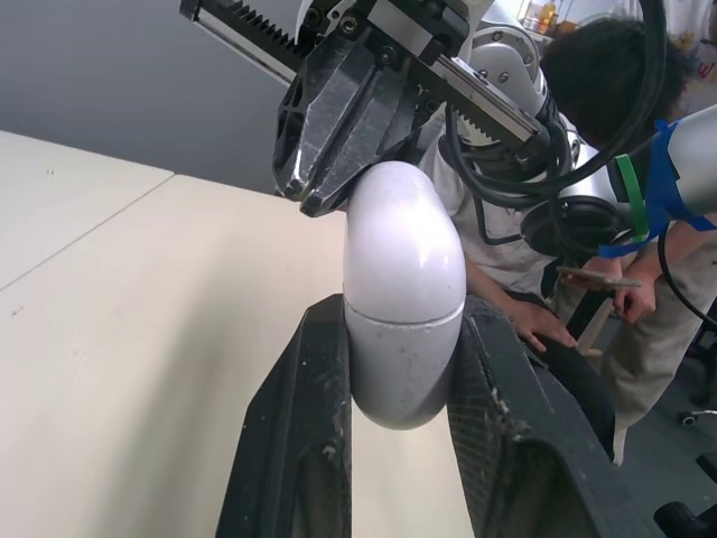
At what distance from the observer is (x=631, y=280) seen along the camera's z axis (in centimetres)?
97.6

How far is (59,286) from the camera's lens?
0.32 meters

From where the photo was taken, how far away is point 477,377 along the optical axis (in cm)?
6.5

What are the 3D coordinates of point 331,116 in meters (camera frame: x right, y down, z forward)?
(-0.006, -0.032, 0.093)

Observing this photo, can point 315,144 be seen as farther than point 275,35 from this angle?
No

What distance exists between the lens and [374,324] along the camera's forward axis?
0.229 ft

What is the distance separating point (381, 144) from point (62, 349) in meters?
0.26

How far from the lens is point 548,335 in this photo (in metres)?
0.93

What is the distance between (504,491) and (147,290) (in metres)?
0.34

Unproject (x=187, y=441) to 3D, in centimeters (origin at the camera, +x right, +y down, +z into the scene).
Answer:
(-8.9, 8.9, 23.0)

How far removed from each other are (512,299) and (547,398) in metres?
0.96

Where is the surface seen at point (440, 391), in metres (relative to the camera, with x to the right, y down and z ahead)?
(0.014, 0.021, 0.076)

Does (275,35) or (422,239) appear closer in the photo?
(422,239)

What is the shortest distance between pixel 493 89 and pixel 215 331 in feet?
0.83

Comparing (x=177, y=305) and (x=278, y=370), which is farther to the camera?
(x=177, y=305)

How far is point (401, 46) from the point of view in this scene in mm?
123

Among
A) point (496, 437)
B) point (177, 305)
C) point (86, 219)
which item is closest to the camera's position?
point (496, 437)

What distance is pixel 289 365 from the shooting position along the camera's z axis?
67 millimetres

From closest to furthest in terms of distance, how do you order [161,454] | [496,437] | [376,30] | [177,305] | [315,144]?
[496,437]
[315,144]
[376,30]
[161,454]
[177,305]

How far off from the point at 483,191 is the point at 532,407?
6.55 inches

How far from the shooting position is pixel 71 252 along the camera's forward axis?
1.212 ft

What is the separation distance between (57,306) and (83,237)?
0.12 metres

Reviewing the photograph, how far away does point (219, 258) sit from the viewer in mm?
428
